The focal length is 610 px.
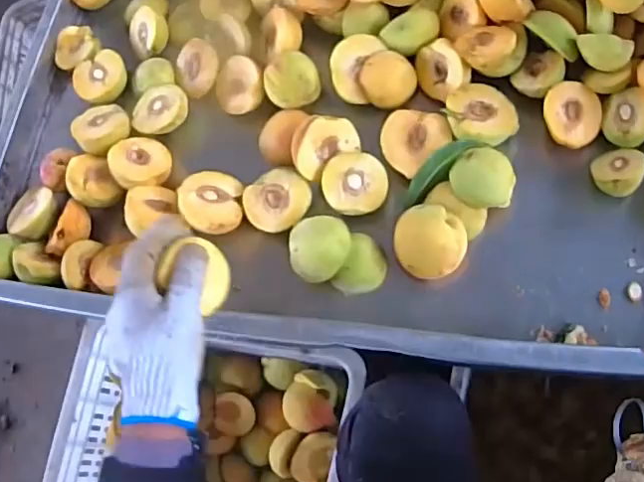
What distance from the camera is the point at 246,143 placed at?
625 mm

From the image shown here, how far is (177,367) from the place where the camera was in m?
0.39

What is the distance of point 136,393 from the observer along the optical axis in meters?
0.38

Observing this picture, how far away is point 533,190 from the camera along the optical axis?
0.55 m

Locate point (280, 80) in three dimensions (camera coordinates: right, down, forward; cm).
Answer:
(-3.9, -15.7, 58.3)

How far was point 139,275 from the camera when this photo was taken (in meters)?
0.42

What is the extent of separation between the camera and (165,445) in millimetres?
374

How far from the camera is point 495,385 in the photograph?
778 mm

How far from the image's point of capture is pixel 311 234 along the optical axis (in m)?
0.53

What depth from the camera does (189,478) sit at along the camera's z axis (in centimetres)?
38.4
